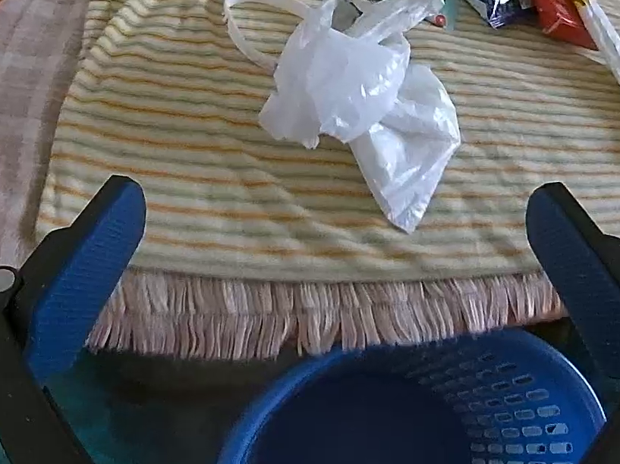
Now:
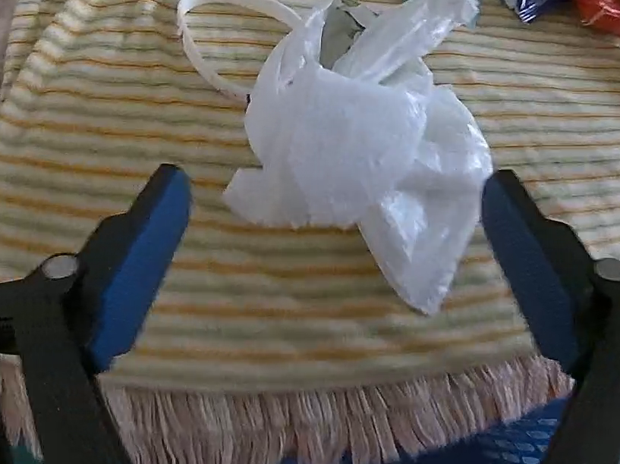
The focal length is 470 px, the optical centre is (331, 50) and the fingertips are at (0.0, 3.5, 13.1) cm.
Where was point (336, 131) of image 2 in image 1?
[339, 65]
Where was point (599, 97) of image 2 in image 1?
[557, 89]
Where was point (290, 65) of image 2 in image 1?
[310, 31]
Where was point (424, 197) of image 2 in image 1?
[404, 137]
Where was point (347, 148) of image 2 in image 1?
[346, 77]
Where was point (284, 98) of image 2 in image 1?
[305, 49]
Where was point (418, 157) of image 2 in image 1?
[398, 101]
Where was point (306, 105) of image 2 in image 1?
[319, 49]
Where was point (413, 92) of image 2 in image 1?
[395, 51]
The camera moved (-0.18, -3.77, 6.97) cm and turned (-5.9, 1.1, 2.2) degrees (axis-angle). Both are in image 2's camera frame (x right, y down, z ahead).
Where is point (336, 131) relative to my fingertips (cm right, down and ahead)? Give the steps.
Match in image 1: (339, 65)
Lens distortion: small
Corrected for the turn = (339, 65) rotated by (5.9, -1.1, -2.2) degrees = (330, 16)
Parallax in y = 16 - 131 = -115 px
Pixels from centre = 16 - 50 = -34 px
Depth = (focal length * move down - pixels from centre * move ahead) / parallax = (470 * (-3.77) - (-34) * 6.97) / (-115) = (-1771.9 - (-236.98)) / (-115) = -1534.92 / (-115) = 13.3 cm
Right of the camera = (x - centre x) * depth / focal length = (336 - 331) * 13.3 / 470 = 0.1 cm
Down from the camera = (y - centre y) * depth / focal length = (131 - 50) * 13.3 / 470 = 2.3 cm
Offset = (right, down, depth) - fingertips = (0.1, 2.3, 13.3) - (0.0, 3.5, 13.1) = (0.1, -1.2, 0.2) cm
If I closed now, would that point be between the fingertips? maybe
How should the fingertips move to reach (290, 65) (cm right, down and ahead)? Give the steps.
Match in image 1: (310, 31)
Lens distortion: small
Corrected for the turn = (310, 31) rotated by (5.9, -1.1, -2.2) degrees = (299, -17)
Parallax in y = -17 - 65 = -82 px
Pixels from centre = -17 - 50 = -67 px
Depth = (focal length * move down - pixels from centre * move ahead) / parallax = (470 * (-3.77) - (-67) * 6.97) / (-82) = (-1771.9 - (-466.99)) / (-82) = -1304.91 / (-82) = 15.9 cm
Right of the camera = (x - centre x) * depth / focal length = (290 - 331) * 15.9 / 470 = -1.4 cm
Down from the camera = (y - centre y) * depth / focal length = (65 - 50) * 15.9 / 470 = 0.5 cm
Offset = (right, down, depth) - fingertips = (-1.4, 0.5, 15.9) - (0.0, 3.5, 13.1) = (-1.4, -3.0, 2.8) cm
If I closed now, would that point be between the fingertips? no
